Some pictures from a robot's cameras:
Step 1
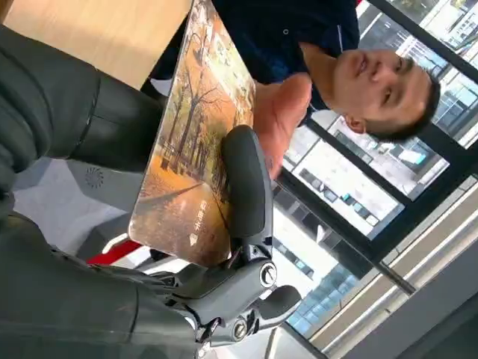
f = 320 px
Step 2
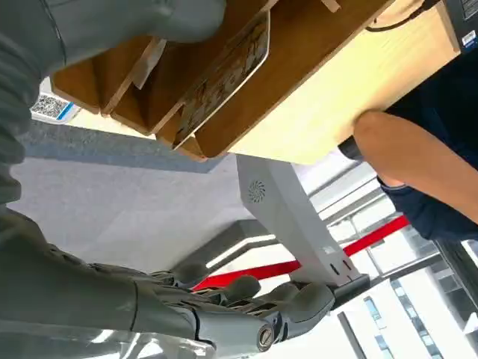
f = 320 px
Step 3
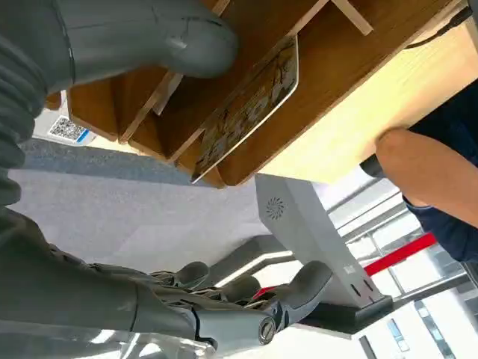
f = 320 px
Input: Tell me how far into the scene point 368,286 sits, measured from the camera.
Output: It's 1.15 m away.
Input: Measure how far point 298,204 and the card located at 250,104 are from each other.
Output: About 1.14 m apart.
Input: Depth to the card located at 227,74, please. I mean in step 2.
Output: Its depth is about 0.12 m.
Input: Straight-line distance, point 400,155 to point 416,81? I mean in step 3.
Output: Around 0.13 m.
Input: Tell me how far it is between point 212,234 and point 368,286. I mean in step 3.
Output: 1.74 m or so.
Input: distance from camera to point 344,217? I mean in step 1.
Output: Maybe 3.40 m.
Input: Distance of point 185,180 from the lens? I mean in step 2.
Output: Its depth is about 2.08 m.
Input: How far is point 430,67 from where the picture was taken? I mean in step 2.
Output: Looks like 0.49 m.
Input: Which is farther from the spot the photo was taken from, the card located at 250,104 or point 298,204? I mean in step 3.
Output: The more distant is point 298,204.
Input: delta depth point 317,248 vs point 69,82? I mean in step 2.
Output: Just about 1.01 m.
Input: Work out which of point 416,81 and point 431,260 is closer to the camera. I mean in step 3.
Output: Point 416,81.
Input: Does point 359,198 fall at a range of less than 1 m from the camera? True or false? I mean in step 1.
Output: False.
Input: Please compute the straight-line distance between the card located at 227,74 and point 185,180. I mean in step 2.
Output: The distance is about 1.98 m.
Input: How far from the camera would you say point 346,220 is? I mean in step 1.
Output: About 3.40 m.
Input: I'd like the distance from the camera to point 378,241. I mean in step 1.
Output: The depth is 3.29 m.
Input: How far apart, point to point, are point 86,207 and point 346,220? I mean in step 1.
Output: Best guess: 2.50 m.
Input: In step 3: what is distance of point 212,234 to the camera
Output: I'd say 2.74 m.
